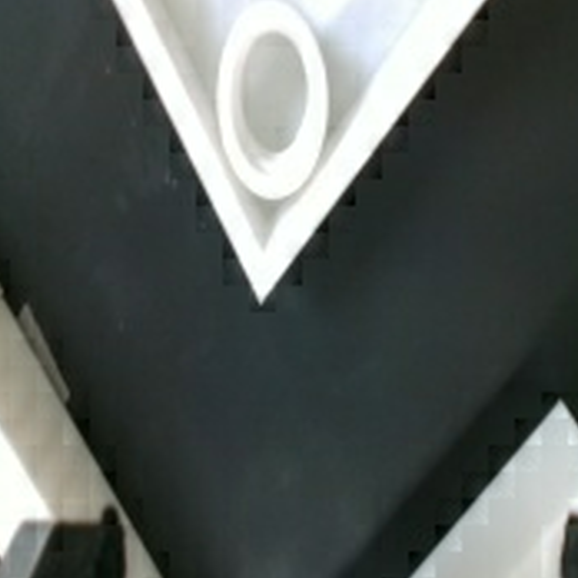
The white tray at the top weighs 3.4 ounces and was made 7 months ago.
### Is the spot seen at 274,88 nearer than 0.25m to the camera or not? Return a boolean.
True

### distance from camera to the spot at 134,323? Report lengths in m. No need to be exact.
Approximately 0.20m

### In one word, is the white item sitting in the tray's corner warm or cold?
Unknown

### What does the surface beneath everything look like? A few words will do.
Plain, dark grey or black

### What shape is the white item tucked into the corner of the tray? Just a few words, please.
A round, open ring

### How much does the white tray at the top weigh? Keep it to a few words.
3.4 ounces

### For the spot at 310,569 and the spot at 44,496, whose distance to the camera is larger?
The spot at 310,569

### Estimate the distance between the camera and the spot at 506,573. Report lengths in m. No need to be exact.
Approximately 0.18m

